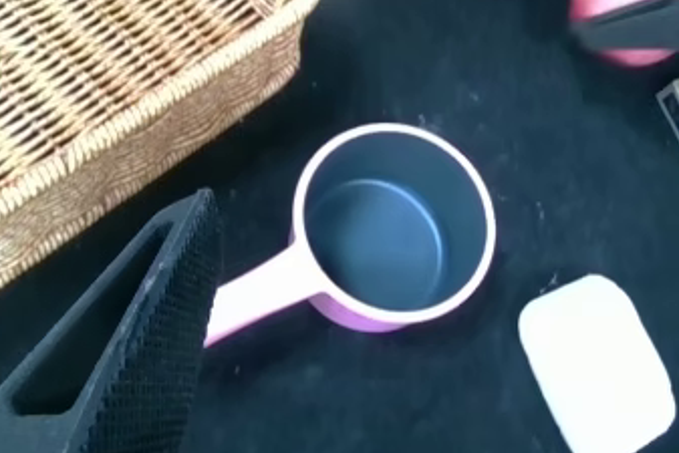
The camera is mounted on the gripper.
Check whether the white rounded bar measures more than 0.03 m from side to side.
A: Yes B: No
A
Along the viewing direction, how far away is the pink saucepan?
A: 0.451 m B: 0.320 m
B
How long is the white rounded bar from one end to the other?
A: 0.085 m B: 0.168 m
A
